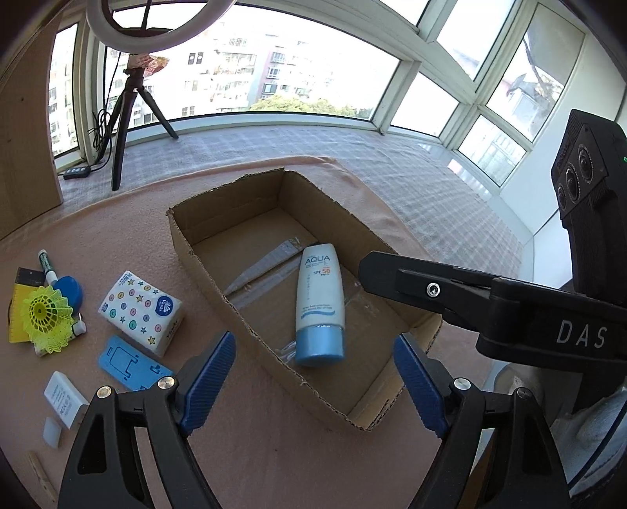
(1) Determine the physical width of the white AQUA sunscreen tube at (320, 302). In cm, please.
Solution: Just about 5 centimeters.
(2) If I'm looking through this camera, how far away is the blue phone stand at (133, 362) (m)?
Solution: The depth is 0.16 meters.
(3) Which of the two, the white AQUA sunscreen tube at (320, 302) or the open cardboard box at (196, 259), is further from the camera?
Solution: That's the white AQUA sunscreen tube.
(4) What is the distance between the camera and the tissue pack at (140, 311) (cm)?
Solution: That's 17 centimeters.
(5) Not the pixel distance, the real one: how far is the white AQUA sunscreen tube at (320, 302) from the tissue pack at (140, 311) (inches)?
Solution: Roughly 7 inches in a straight line.
